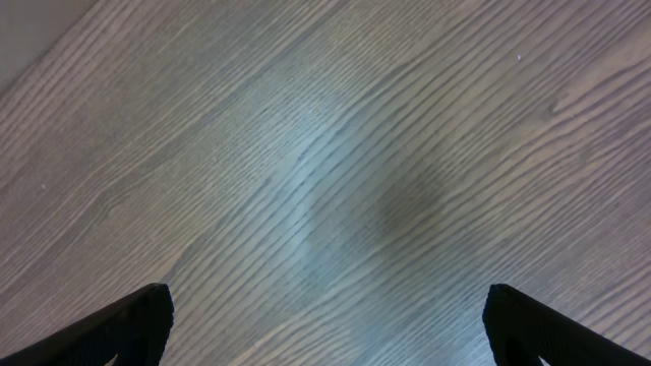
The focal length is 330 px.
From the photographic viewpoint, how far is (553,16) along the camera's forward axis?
29.7 centimetres

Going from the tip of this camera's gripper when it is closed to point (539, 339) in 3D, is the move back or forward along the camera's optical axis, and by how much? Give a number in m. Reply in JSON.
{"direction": "back", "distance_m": 0.024}

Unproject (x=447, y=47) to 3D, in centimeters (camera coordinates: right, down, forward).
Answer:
(11.6, -12.5, 30.6)

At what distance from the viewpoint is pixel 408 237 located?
0.315 metres

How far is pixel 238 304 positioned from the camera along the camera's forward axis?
33.2 cm

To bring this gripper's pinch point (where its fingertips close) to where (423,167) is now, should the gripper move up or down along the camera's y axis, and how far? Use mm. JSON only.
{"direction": "up", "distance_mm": 48}

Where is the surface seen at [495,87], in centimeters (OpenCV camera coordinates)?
(16.1, -8.7, 30.4)

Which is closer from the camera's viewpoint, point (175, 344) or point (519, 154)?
point (519, 154)

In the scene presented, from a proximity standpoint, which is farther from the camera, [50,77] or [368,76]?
[50,77]

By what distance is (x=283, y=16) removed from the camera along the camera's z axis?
1.044 ft

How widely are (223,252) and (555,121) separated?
340mm

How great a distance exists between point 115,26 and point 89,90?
7.1cm

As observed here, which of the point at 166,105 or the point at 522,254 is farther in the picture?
the point at 166,105

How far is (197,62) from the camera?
12.88 inches

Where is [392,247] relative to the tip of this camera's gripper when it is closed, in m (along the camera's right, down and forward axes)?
(0.067, 0.028, 0.222)

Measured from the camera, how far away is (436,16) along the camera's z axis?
30.6cm

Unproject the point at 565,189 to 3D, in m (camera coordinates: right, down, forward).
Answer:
(0.224, 0.007, 0.301)

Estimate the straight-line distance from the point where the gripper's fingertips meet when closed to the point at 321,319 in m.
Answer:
0.252

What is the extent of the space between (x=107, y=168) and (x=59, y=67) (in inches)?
4.59

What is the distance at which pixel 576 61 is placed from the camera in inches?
11.69

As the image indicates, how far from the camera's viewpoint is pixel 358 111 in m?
0.315

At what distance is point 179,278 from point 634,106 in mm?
460

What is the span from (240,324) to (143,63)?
11.12 inches

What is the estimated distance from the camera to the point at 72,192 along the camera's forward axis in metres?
0.344

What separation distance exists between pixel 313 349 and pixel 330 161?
18.8cm
